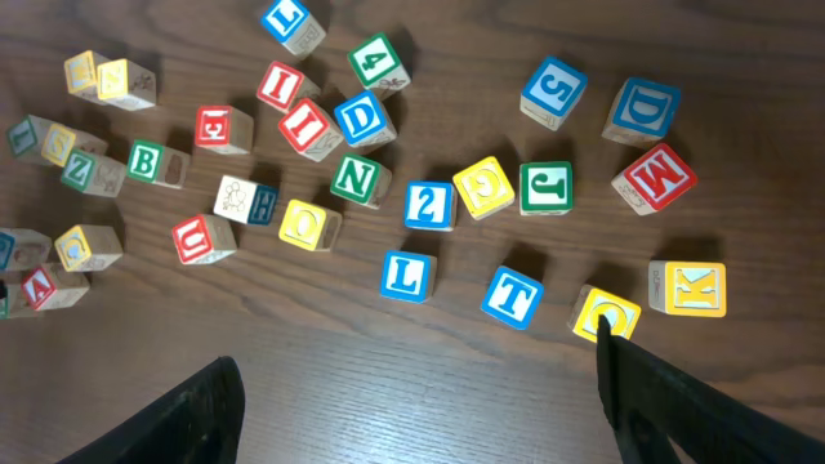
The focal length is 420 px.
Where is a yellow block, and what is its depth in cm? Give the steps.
Location: (482, 184)
Opposite edges: (473, 166), (496, 211)
Apparent size = sqrt((496 - 473)^2 + (211 - 166)^2) = 51 px
Actual size ≈ 3.2 cm
Distance = focal length * actual size / apparent size = 420 * 3.2 / 51 = 26.4 cm
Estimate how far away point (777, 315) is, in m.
0.249
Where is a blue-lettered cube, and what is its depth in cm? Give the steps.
Location: (517, 291)
Opposite edges: (490, 287), (535, 310)
Apparent size = sqrt((535 - 490)^2 + (310 - 287)^2) = 51 px
Actual size ≈ 3.0 cm
Distance = focal length * actual size / apparent size = 420 * 3.0 / 51 = 24.7 cm
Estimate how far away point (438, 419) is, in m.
0.292
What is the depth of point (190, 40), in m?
0.361
